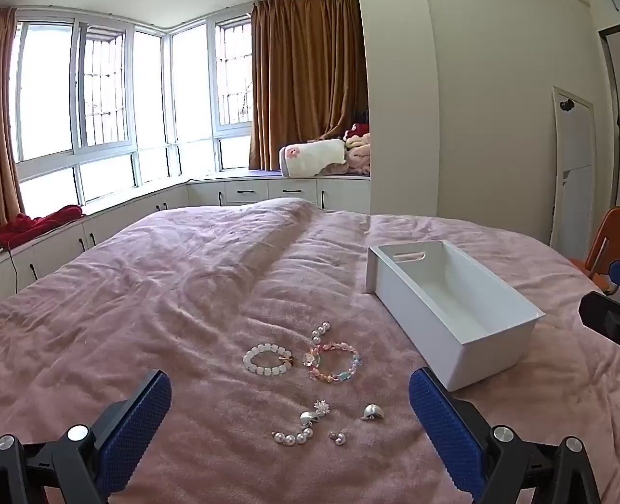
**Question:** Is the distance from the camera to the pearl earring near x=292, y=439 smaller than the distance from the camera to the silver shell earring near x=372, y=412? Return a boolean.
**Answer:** true

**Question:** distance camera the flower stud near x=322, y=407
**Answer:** approx. 31.7 centimeters

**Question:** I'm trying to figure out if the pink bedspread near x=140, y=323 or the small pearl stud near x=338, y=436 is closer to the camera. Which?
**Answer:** the small pearl stud

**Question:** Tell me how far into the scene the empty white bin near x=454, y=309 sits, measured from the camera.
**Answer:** approx. 51.8 centimeters

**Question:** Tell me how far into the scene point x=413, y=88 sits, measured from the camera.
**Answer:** approx. 132.9 centimeters

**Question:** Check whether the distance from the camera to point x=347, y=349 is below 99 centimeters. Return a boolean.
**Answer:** true

